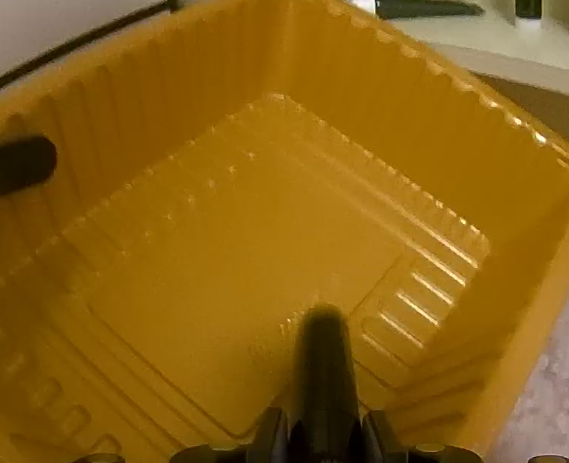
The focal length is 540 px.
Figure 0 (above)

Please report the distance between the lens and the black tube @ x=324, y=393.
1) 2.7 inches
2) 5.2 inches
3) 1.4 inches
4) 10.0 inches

2

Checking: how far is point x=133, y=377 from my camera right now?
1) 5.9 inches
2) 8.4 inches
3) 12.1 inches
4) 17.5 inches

2

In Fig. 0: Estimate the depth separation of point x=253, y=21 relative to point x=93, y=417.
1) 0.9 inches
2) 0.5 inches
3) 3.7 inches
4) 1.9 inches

3

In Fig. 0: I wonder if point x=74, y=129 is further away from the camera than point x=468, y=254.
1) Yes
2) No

2

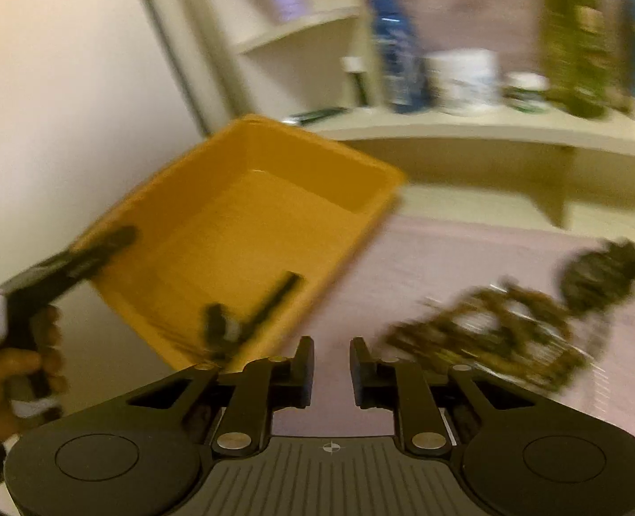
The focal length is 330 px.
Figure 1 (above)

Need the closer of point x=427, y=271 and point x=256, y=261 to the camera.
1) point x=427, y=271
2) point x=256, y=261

1

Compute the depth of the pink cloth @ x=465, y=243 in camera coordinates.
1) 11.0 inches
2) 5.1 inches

1

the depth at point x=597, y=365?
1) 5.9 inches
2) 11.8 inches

1

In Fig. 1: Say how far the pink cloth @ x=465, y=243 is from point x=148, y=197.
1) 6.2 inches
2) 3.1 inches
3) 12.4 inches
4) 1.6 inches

3

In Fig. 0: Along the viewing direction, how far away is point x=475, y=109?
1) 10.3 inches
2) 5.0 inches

1

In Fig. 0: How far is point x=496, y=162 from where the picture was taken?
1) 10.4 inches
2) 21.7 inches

1

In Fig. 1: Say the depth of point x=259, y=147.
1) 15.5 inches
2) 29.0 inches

1

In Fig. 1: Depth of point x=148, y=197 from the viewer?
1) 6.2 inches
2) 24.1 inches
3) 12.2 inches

3

